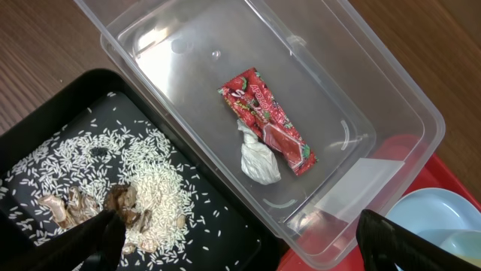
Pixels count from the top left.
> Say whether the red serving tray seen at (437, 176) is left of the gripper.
no
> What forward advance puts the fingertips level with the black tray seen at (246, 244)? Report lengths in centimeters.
I'd say 12.4 cm.
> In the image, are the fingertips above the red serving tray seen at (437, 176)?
No.
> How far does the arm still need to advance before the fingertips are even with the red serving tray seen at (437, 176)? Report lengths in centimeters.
20.0 cm from the fingertips.
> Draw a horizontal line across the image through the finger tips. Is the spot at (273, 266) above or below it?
The spot at (273, 266) appears below the finger tips in the image.
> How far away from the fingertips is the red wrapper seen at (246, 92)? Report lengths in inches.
About 8.0 in straight-line.
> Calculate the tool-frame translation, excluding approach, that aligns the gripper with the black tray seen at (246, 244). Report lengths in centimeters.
The gripper should go 0.6 cm right and 16.0 cm down.
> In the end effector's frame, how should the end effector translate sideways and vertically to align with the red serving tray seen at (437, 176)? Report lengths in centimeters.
Shift 26.6 cm right and 12.1 cm down.
